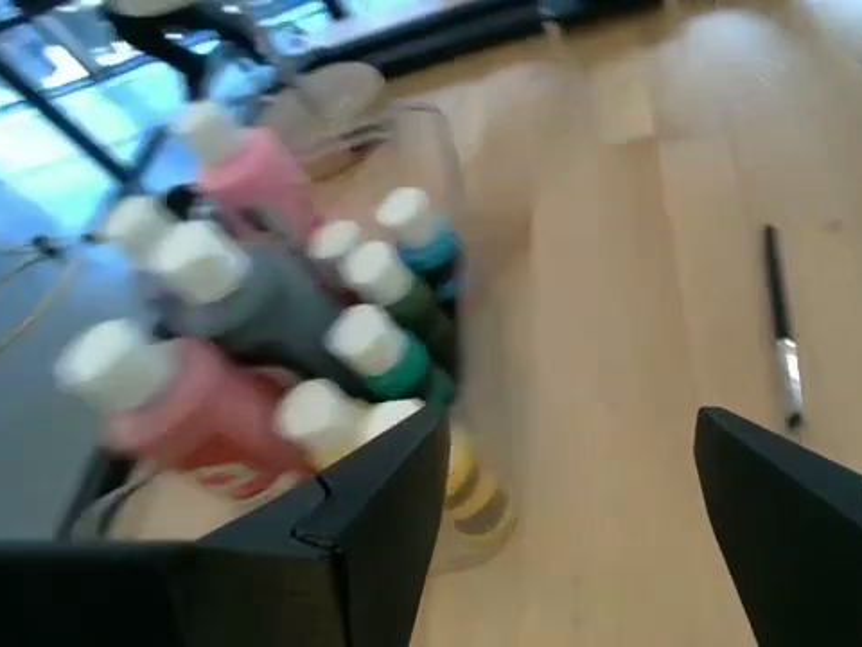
Gripper needs to go left or right to reach the white cap near (114,369)?
left
Left/right offset of the pink bottle near (185,407) with respect to the end effector in cm?
left 13.6
Does the small blue bottle near (430,248) lie left or right of the jaws?
left
By how much should the gripper move forward to bring its tips level with the small blue bottle near (430,248) in cm? Number only.
21.2
